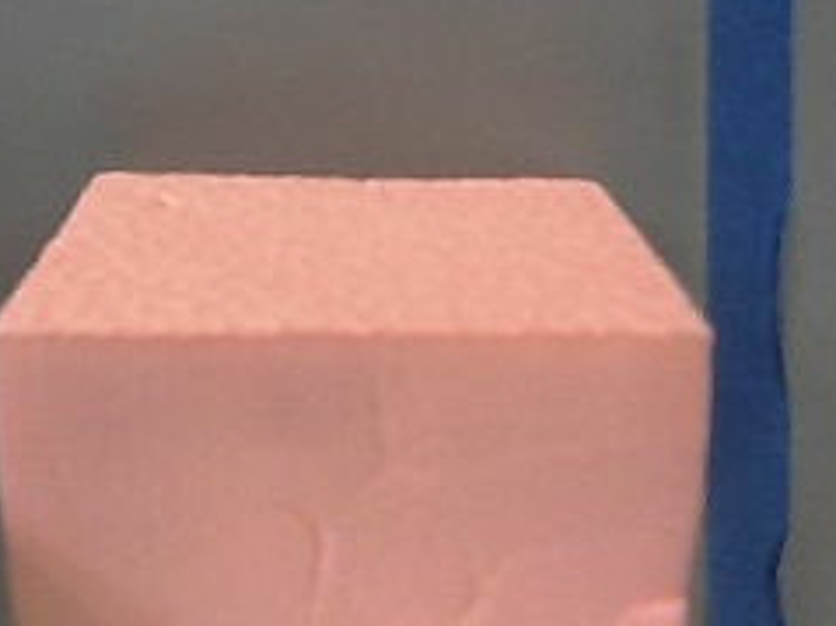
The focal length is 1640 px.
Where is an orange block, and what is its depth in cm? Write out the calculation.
Position in the image: (355, 445)
Edges: (8, 554), (690, 554)
Apparent size = 690 - 8 = 682 px
True size ≈ 5.6 cm
Depth = focal length × true size / apparent size = 1640 × 5.6 / 682 = 13.5 cm
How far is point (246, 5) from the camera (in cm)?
18.8
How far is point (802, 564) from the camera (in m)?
0.20
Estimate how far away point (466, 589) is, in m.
0.13
